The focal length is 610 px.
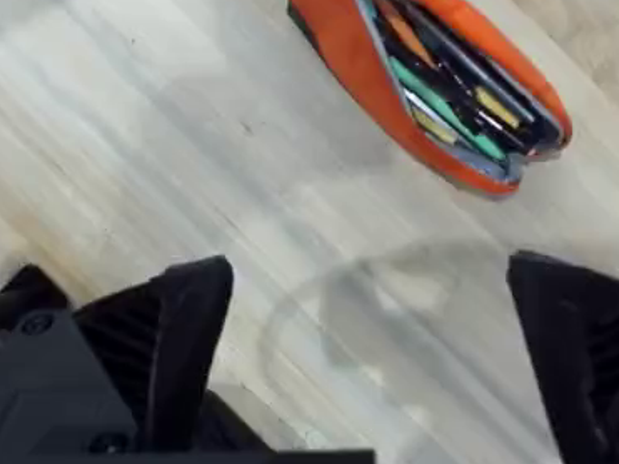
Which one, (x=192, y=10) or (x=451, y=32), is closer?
(x=451, y=32)

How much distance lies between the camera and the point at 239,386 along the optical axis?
1.619ft

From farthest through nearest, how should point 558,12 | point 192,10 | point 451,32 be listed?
1. point 192,10
2. point 558,12
3. point 451,32

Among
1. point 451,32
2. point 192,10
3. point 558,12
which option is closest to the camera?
point 451,32

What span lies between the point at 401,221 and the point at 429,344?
3.90 inches

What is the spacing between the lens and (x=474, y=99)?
39.8 centimetres

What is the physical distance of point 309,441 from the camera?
0.487 meters

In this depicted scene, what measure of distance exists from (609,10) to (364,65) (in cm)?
19.8

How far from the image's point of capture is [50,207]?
0.508m

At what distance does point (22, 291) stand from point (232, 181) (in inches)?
7.09

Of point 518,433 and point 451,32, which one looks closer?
point 451,32

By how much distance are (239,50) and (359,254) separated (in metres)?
0.184

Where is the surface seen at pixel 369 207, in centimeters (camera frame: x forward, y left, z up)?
(47.2, -4.7, 1.9)

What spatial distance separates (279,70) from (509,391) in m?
0.307

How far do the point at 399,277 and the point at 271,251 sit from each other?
103 mm

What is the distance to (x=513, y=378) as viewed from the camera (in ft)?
1.516

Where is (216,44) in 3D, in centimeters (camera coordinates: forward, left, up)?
(48.3, 7.2, 14.7)

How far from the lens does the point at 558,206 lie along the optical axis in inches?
17.77

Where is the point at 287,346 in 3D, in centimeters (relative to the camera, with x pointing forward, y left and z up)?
(48.6, 1.6, -9.0)

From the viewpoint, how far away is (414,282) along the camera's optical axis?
18.50 inches

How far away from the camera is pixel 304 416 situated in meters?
0.487

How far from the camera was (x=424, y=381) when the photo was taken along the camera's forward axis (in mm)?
472

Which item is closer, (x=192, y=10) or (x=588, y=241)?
(x=588, y=241)
